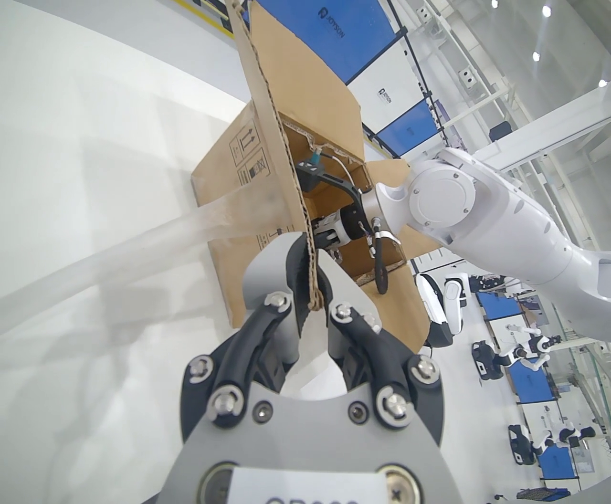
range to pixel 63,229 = 21.3 centimetres.
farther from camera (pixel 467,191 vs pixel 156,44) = Pixel 156,44.
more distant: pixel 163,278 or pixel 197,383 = Pixel 163,278.
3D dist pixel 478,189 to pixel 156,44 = 183.9 centimetres.
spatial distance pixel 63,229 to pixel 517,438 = 630.2 centimetres.
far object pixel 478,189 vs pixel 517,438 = Pixel 517,438.
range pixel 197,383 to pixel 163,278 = 24.5 centimetres.
